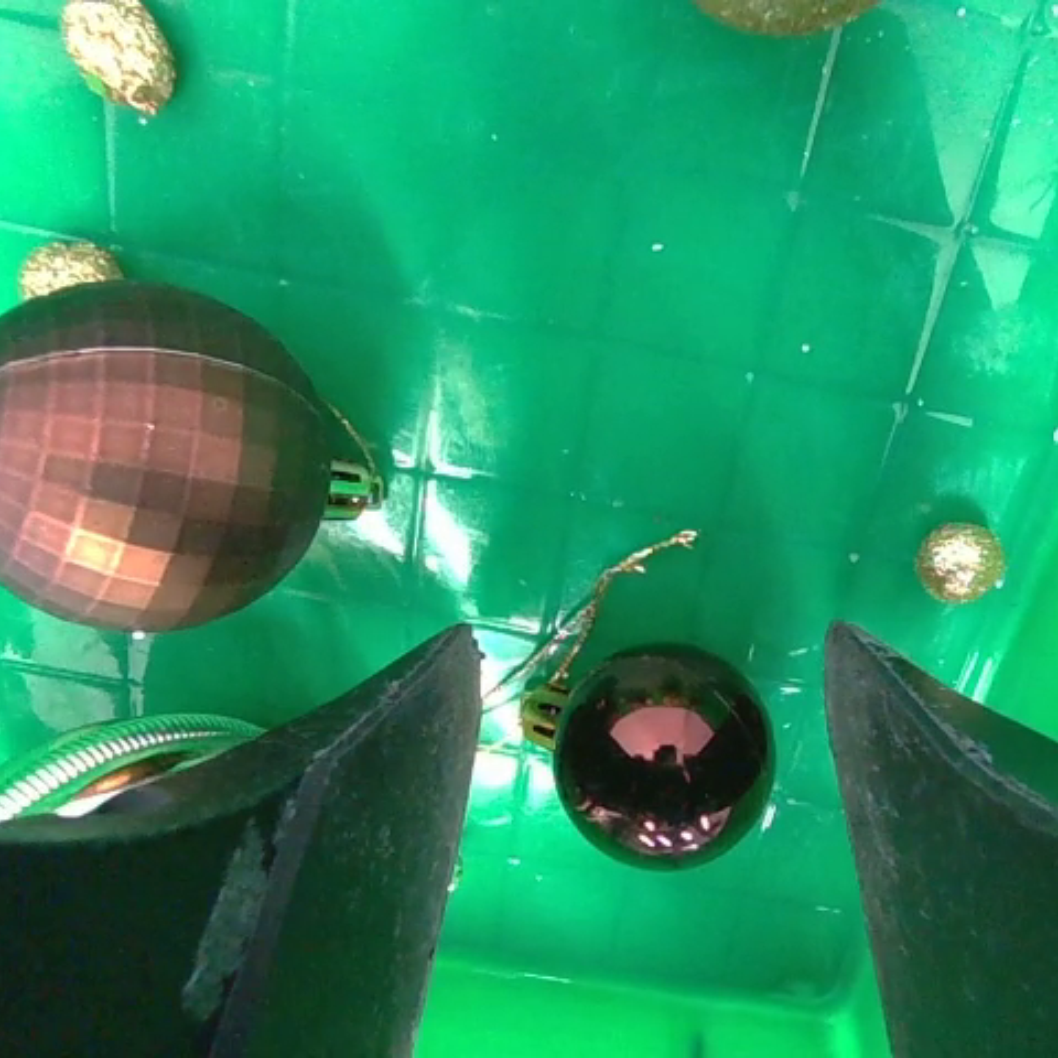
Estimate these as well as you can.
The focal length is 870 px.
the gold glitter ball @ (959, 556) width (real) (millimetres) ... 14
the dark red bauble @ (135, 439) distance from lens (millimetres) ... 103
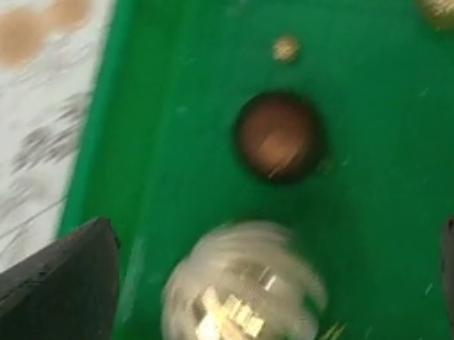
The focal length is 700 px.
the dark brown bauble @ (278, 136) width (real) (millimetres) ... 44
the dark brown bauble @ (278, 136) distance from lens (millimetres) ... 334
